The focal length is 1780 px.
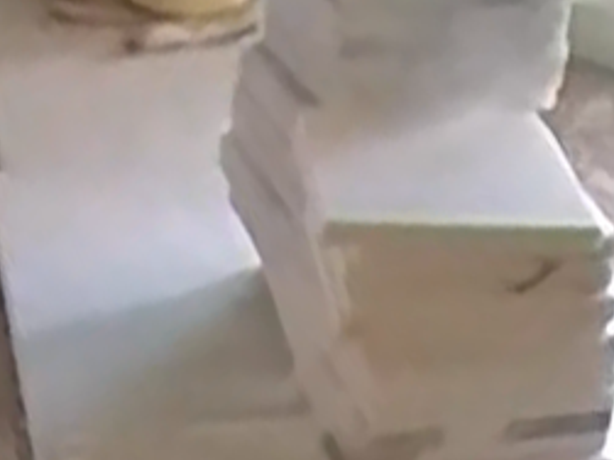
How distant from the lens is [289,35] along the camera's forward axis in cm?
75.6

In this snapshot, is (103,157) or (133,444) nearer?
(133,444)

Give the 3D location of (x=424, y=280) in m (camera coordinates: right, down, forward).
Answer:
(0.042, 0.018, 0.642)

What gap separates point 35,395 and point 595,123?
459 millimetres

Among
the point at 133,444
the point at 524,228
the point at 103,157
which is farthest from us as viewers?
the point at 103,157

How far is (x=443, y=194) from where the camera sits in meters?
0.657

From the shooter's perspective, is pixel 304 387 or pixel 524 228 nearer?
pixel 524 228

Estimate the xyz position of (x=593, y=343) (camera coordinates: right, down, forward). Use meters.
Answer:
(0.106, 0.042, 0.670)

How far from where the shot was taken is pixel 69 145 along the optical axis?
101.5 cm

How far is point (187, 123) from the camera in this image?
975mm

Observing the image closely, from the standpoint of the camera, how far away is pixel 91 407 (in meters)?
0.773

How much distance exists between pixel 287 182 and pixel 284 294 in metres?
0.066

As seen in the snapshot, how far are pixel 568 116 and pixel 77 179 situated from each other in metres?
0.319

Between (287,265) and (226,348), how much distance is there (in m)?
0.048

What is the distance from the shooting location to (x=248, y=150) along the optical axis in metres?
0.817

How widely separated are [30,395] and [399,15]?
23.7 centimetres

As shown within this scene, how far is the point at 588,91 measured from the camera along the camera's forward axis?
1.129m

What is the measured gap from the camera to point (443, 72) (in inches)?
28.42

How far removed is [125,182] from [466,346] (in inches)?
13.20

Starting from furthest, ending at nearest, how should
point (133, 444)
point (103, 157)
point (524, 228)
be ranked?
point (103, 157) > point (133, 444) > point (524, 228)

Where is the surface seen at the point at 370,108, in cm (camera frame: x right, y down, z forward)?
(2.5, -4.8, 70.7)

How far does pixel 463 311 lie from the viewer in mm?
651
